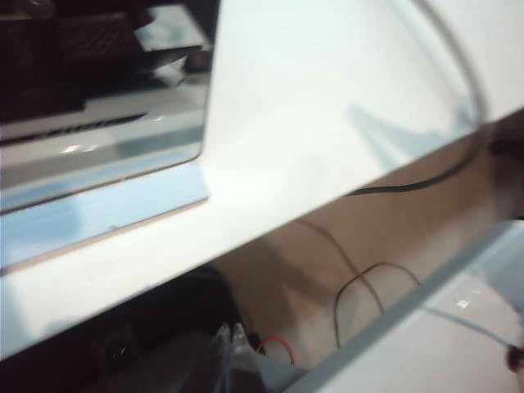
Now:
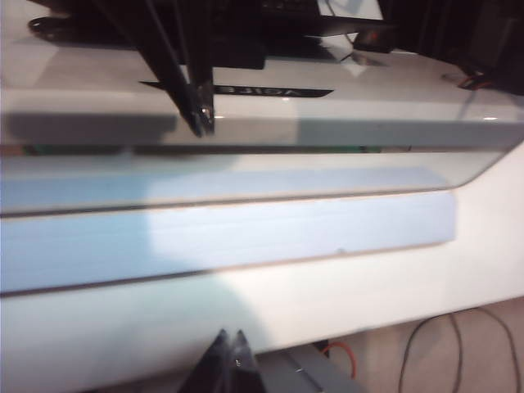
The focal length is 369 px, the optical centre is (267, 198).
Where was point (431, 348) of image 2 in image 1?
[354, 311]
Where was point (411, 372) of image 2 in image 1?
[345, 339]
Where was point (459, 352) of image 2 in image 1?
[379, 306]
